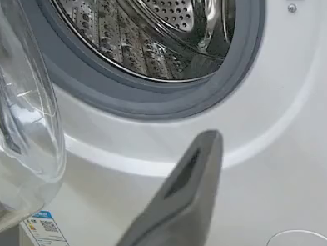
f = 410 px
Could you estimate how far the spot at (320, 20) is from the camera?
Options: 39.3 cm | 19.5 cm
39.3 cm
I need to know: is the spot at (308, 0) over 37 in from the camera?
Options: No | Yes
No
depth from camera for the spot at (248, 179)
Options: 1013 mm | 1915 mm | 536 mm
536 mm
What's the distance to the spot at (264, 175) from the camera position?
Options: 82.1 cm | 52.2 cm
52.2 cm
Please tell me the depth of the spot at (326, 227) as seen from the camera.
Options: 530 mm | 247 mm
530 mm
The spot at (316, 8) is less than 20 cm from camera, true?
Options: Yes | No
No
